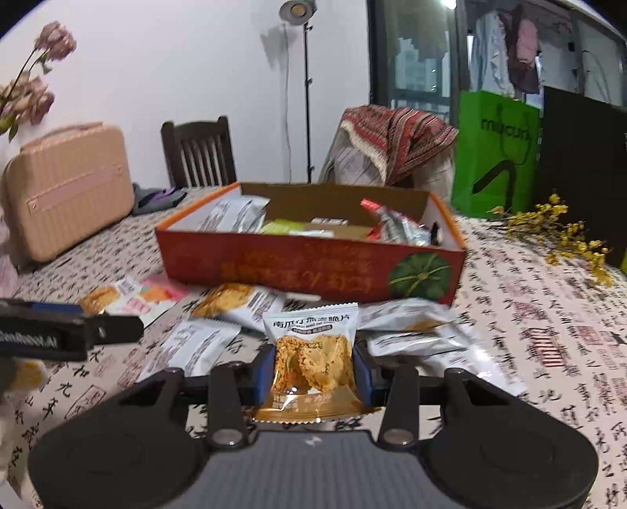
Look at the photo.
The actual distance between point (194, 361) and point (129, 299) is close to 14.6 centimeters.
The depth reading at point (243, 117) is 132.5 centimeters.
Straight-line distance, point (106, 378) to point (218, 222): 19.8 centimeters.
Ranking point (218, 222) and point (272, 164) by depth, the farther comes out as point (272, 164).
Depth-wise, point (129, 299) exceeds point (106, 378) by 9.0 centimeters.
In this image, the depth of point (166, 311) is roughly 28.1 centimeters.
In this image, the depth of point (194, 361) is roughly 21.1 centimeters.
